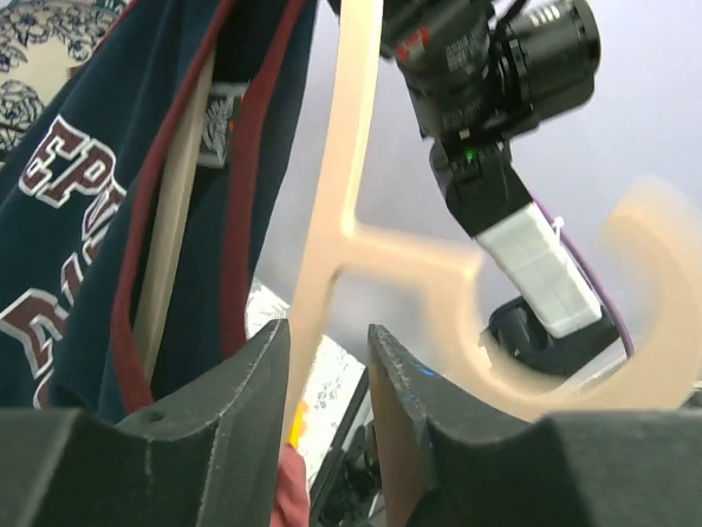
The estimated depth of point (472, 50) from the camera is 280 millimetres.
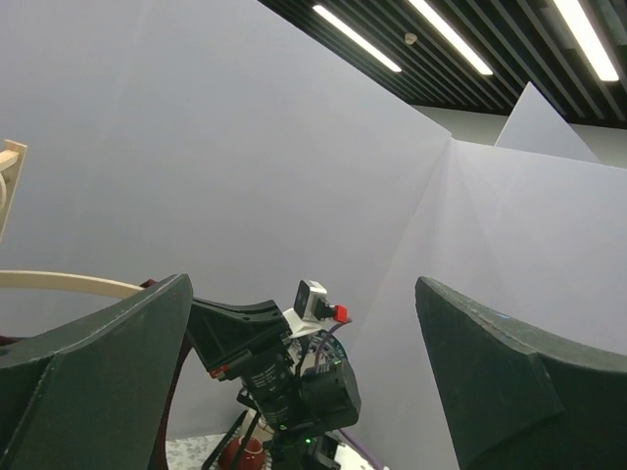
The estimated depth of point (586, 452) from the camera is 63 millimetres.
